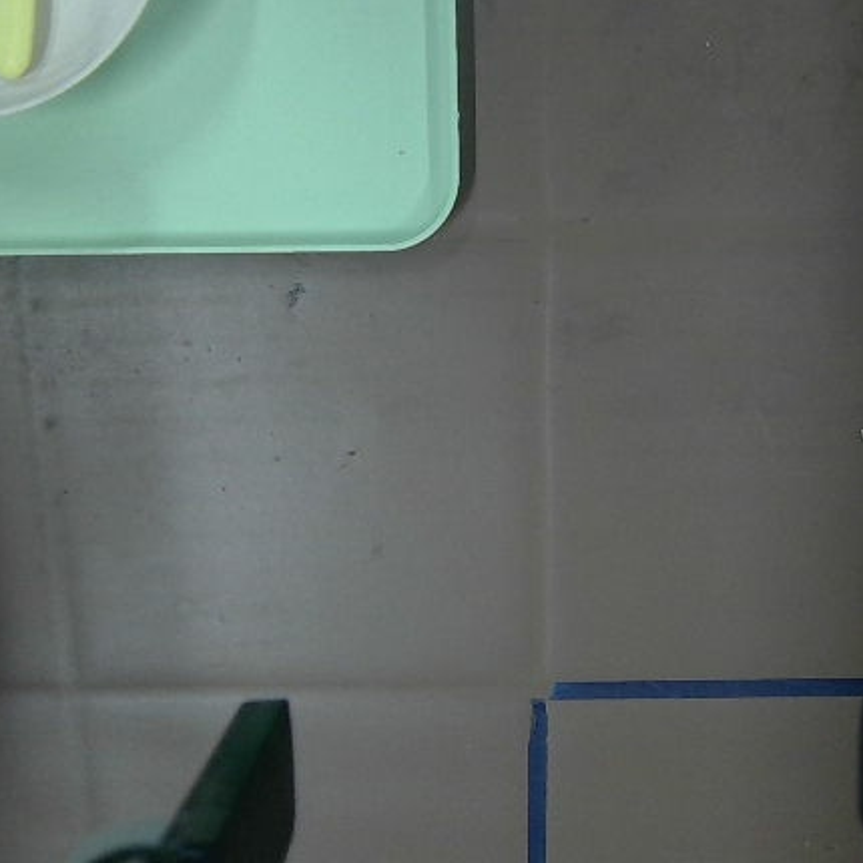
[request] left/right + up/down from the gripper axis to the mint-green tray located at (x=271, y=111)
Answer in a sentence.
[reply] Slide 4.7 inches to the left and 6.2 inches up.
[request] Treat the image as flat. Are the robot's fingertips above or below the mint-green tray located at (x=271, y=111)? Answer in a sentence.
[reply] The robot's fingertips appear below the mint-green tray located at (x=271, y=111) in the image.
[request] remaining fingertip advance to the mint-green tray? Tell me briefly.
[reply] 11.2 inches in the pointing direction.
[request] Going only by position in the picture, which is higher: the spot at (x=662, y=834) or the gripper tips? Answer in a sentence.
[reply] The gripper tips are higher in the picture.
